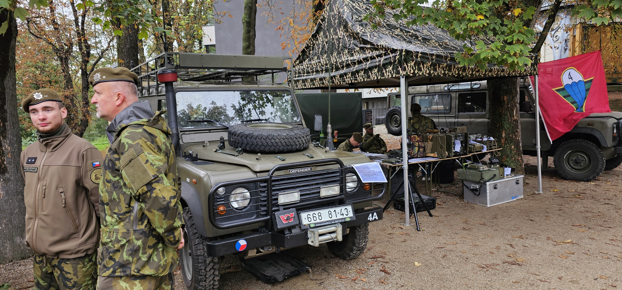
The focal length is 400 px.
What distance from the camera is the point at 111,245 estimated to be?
212cm

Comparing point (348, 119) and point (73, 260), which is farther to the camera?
point (348, 119)

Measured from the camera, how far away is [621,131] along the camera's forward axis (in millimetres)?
8320

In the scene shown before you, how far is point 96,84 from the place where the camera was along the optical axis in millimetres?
2248

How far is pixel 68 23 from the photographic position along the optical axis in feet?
38.1

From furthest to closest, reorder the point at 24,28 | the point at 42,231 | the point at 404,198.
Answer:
the point at 24,28 → the point at 404,198 → the point at 42,231

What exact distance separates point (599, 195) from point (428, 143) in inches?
140

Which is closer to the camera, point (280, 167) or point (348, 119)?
point (280, 167)

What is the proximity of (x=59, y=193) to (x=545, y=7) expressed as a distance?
58.6 ft

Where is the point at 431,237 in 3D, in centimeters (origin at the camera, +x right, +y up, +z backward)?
(161, -123, -541)

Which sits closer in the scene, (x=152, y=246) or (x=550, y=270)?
(x=152, y=246)

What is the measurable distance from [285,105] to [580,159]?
732 centimetres

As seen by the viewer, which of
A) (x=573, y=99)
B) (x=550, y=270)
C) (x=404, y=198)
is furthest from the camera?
(x=573, y=99)

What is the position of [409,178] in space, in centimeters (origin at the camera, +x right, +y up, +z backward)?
(156, -53, -643)

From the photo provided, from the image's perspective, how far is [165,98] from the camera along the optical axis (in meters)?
4.44

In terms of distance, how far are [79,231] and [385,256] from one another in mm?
3259

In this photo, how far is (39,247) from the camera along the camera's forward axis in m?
2.63

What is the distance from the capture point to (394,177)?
23.1 ft

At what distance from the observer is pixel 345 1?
7.10 meters

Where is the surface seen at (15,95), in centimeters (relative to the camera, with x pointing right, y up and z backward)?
(-330, 55, -452)

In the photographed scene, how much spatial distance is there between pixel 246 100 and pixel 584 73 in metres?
7.17

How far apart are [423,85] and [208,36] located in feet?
37.9

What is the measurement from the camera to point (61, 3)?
37.2ft
